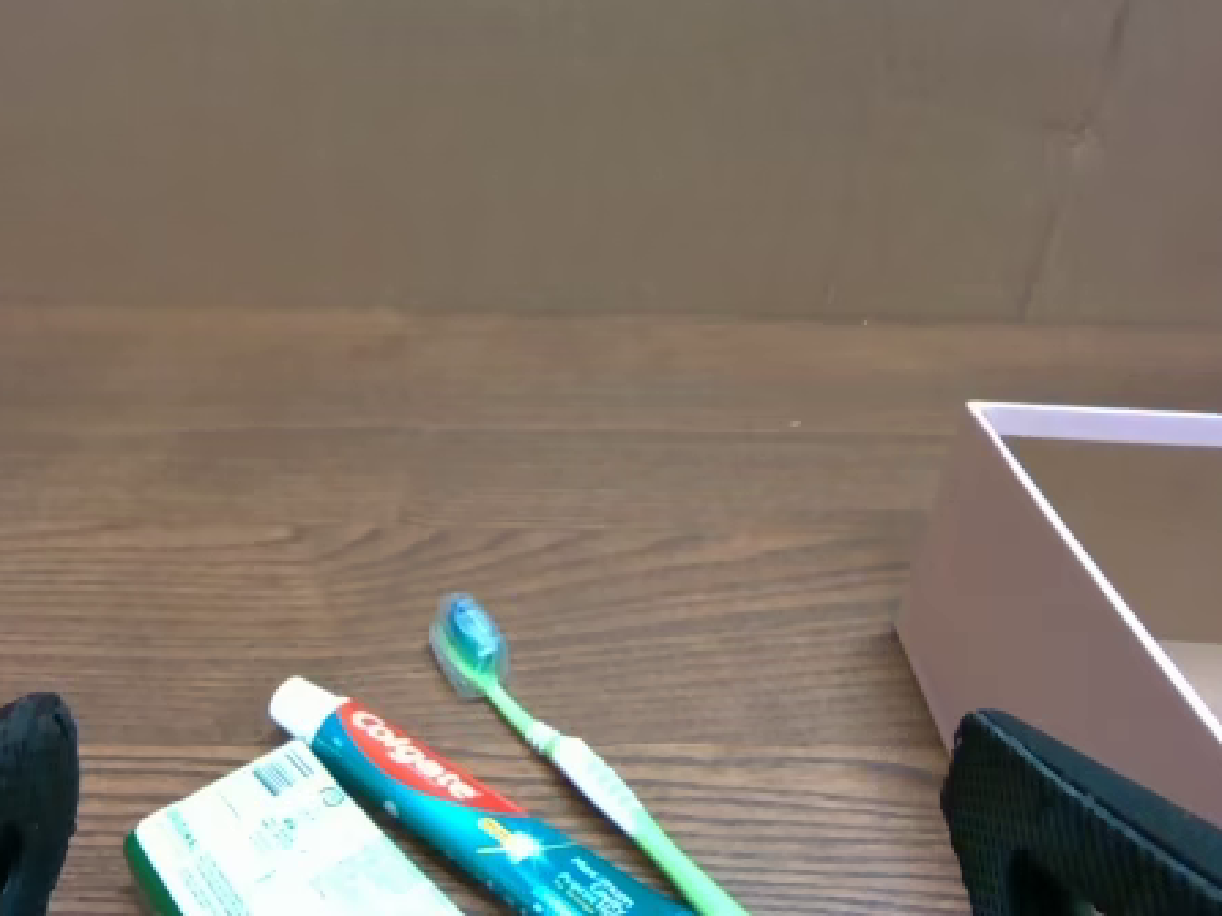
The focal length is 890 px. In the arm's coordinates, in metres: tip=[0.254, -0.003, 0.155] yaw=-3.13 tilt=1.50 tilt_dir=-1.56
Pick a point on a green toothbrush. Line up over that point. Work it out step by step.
Green toothbrush: at (471, 652)
Going straight down, the gripper lands: below the picture
Gap right in the picture: about -0.010 m
Gap up in the picture: about 0.169 m
Picture right, in the arm's axes = (cos(yaw), sin(yaw)) = (cos(-3.13), sin(-3.13)) = (-1.000, -0.012)
Picture up, in the arm's axes = (-sin(yaw), cos(yaw)) = (0.012, -1.000)
Move = gap right * picture right + gap up * picture up = -0.010 * (-1.000, -0.012) + 0.169 * (0.012, -1.000) = (0.012, -0.169) m
Target = tip + move = (0.254, -0.003) + (0.012, -0.169) = (0.266, -0.172) m
Length of the move = sqrt(0.012^2 + (-0.169)^2) = 0.169 m
Lined up before the move (within 0.02 m)? 0.169 >= 0.02, so no
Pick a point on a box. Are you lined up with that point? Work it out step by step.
Box: at (1092, 501)
Going straight down, the gripper lands: below the picture
Gap right in the picture: about 0.212 m
Gap up in the picture: about 0.199 m
Picture right, in the arm's axes = (cos(yaw), sin(yaw)) = (cos(-3.13), sin(-3.13)) = (-1.000, -0.012)
Picture up, in the arm's axes = (-sin(yaw), cos(yaw)) = (0.012, -1.000)
Move = gap right * picture right + gap up * picture up = 0.212 * (-1.000, -0.012) + 0.199 * (0.012, -1.000) = (-0.210, -0.202) m
Target = tip + move = (0.254, -0.003) + (-0.210, -0.202) = (0.044, -0.205) m
Length of the move = sqrt((-0.210)^2 + (-0.202)^2) = 0.291 m
Lined up (within 0.02 m)? 0.291 >= 0.02, so no
